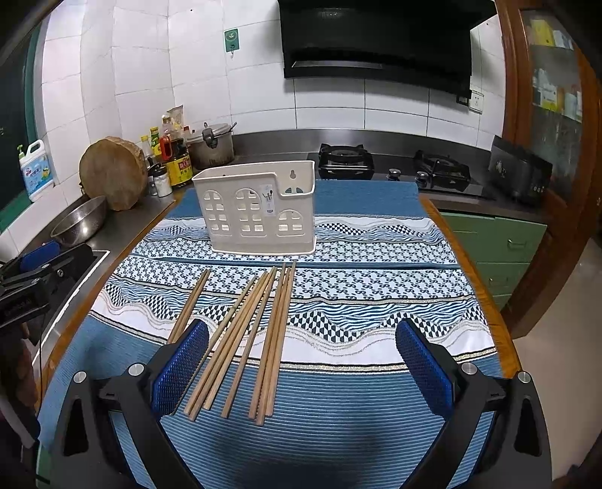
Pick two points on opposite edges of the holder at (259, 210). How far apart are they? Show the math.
Actual size ~ 15.5 cm
Opposite edges: (253, 163), (257, 254)
Size in the image = sqrt((257 - 253)**2 + (254 - 163)**2) = 91 px
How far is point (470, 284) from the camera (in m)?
0.304
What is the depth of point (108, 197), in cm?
66.1
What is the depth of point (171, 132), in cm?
70.2
